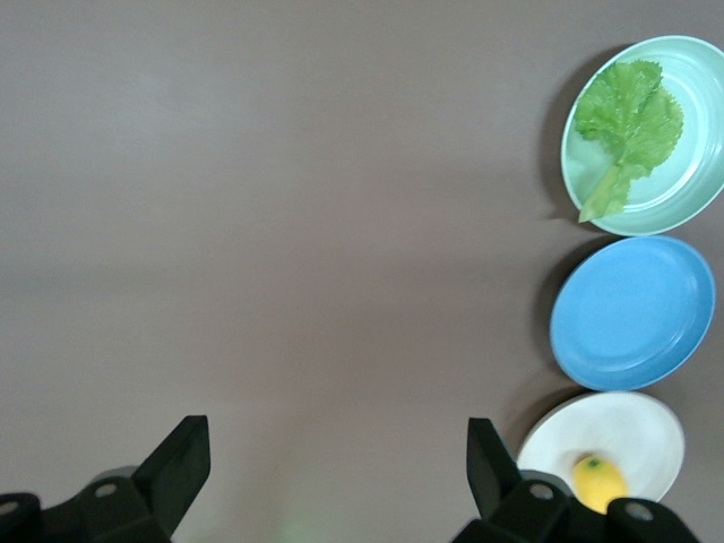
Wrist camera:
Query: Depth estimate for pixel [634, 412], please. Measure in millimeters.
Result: 572
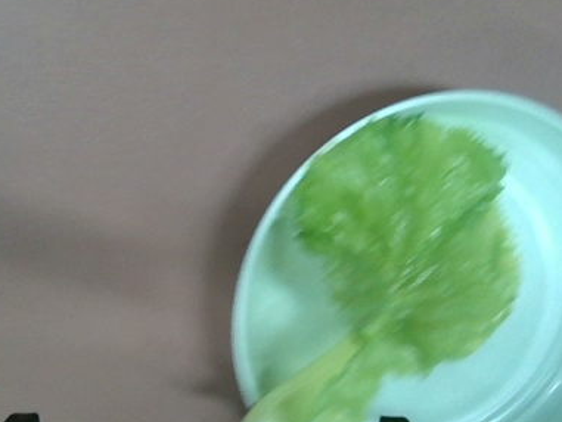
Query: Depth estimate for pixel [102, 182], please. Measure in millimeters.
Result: 249
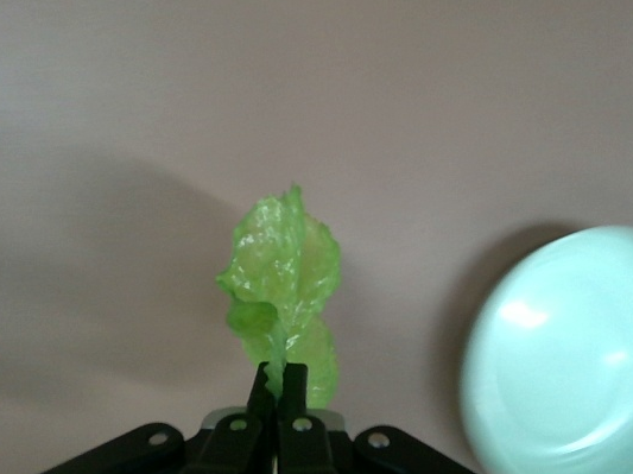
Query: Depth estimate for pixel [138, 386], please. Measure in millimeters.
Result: 276
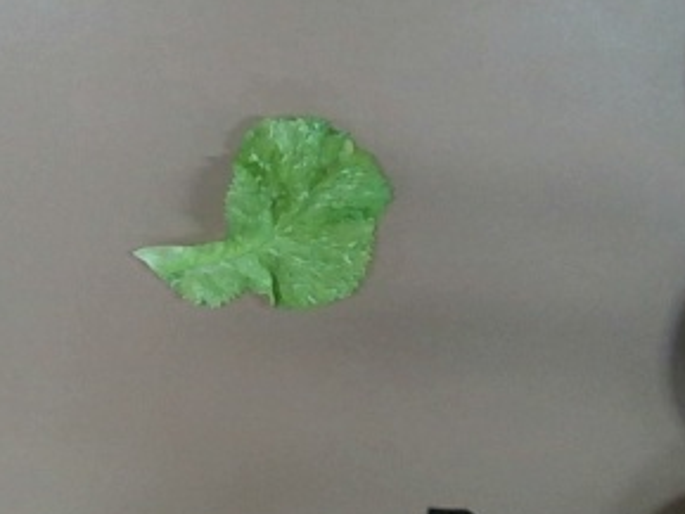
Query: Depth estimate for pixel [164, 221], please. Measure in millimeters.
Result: 607
